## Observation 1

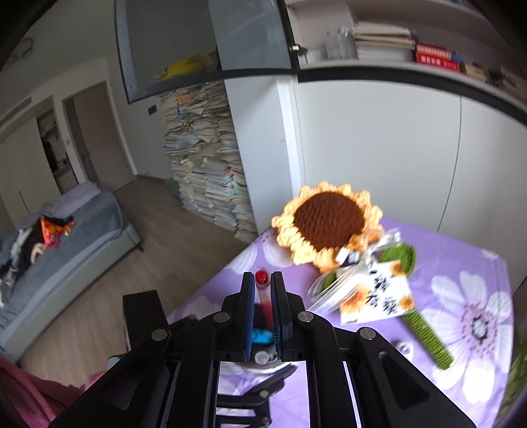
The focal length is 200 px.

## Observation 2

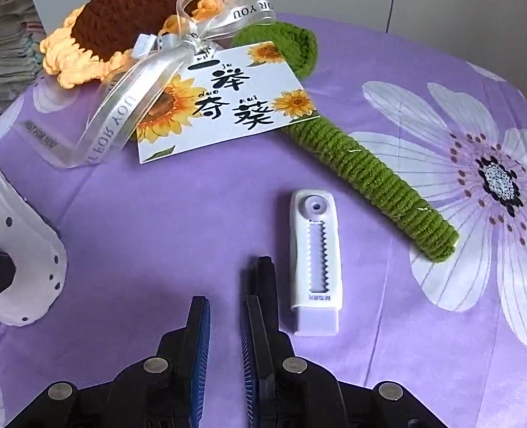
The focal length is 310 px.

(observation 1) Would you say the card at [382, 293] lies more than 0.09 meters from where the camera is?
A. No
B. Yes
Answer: B
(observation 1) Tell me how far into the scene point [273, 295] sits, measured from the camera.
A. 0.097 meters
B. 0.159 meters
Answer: A
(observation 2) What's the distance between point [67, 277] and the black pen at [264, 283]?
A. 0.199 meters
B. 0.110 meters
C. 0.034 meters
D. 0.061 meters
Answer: B
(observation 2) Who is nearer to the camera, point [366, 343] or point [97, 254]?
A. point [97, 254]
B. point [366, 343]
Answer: B
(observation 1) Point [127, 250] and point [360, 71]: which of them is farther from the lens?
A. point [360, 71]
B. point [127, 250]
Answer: B
